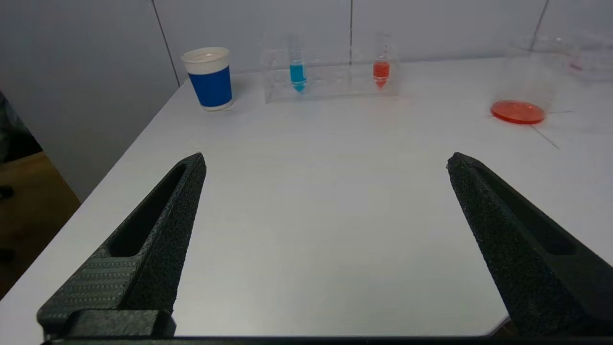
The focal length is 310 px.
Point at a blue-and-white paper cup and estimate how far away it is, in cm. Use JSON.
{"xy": [205, 60], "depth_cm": 49.8}
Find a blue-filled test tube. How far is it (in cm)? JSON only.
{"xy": [294, 47], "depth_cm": 68.7}
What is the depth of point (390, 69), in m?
0.538
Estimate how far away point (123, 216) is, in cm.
35.0
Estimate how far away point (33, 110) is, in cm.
78.0
